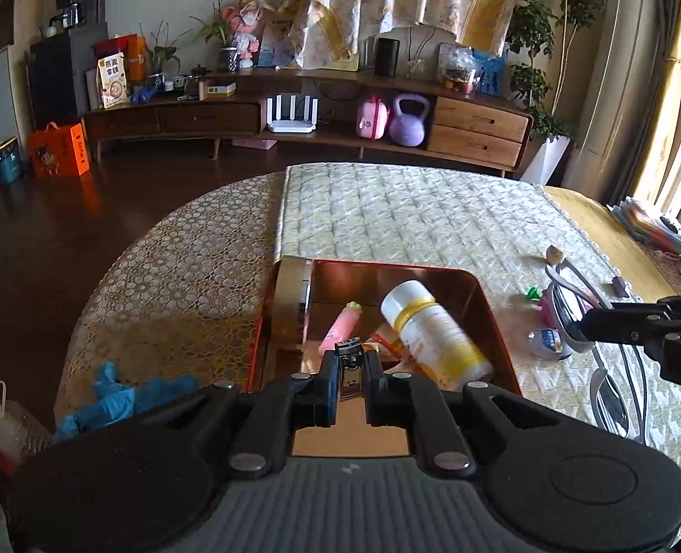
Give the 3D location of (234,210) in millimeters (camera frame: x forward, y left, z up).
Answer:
(474, 151, 93)

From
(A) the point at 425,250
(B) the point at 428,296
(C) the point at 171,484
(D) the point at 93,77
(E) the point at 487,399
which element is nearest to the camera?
(C) the point at 171,484

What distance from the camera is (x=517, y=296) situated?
0.379 metres

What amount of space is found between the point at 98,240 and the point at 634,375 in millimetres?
1640

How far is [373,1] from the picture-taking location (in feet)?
4.341

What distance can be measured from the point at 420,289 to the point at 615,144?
6.244ft

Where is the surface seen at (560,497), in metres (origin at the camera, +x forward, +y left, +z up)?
(0.041, -0.037, -0.038)

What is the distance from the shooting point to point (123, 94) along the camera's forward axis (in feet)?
5.175

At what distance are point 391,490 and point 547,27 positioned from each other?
1.983 meters

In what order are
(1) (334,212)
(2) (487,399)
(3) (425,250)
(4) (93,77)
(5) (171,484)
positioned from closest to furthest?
(5) (171,484), (2) (487,399), (3) (425,250), (1) (334,212), (4) (93,77)

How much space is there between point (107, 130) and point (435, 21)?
188.3 centimetres

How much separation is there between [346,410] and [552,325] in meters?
0.244

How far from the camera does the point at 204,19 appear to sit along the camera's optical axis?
4.772 feet

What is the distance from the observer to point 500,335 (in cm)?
24.9

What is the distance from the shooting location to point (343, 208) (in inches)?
19.27

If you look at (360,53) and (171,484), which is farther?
(360,53)

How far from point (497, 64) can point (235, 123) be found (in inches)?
57.36

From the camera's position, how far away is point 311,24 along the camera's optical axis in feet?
4.620

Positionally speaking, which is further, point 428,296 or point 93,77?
point 93,77

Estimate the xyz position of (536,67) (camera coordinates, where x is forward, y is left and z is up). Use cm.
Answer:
(142.1, -105.2, 113.4)

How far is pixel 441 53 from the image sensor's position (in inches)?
59.86

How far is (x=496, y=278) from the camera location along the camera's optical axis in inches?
15.87
